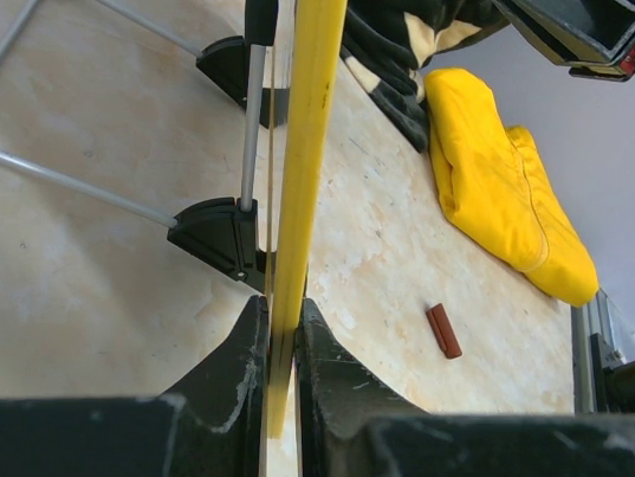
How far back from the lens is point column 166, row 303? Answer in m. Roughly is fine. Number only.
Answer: 0.22
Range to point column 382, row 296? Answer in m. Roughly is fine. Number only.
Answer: 0.36
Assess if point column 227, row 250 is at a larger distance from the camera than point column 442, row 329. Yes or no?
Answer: No
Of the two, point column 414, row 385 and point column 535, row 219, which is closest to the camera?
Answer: point column 414, row 385
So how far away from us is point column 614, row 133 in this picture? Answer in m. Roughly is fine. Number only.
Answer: 0.78
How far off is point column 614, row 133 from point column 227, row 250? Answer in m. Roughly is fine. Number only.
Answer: 0.74
